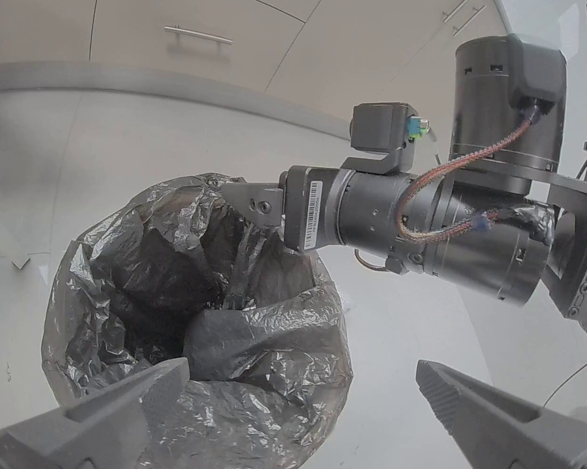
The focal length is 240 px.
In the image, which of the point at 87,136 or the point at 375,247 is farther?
the point at 87,136

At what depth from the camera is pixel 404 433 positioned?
45.5 centimetres

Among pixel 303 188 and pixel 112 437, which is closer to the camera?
pixel 112 437

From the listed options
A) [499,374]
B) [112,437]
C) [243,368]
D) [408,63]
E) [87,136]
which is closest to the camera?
[112,437]

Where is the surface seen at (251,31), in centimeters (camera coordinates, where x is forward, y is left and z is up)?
(46.9, 9.8, 47.3)

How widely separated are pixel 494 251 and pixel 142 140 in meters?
0.636

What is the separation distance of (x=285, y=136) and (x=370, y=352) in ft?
2.287

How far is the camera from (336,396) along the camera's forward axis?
160 millimetres

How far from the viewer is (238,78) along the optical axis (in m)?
0.574

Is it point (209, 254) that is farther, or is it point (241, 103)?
point (241, 103)

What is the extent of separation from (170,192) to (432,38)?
865 mm

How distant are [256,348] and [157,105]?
67.4cm

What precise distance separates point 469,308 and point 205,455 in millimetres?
1152

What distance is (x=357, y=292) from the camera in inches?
23.89

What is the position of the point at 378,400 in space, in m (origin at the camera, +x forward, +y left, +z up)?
(0.473, -0.195, -0.383)

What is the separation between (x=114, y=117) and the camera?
479mm

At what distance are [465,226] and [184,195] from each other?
0.202 m

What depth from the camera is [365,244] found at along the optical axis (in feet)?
0.483

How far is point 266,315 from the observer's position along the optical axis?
19.3 centimetres

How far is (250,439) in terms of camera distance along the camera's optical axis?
4.82 inches

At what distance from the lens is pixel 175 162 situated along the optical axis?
0.513 meters

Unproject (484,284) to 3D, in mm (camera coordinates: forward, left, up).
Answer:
(106, -101, -26)

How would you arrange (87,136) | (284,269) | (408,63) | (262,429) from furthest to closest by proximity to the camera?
(408,63), (87,136), (284,269), (262,429)
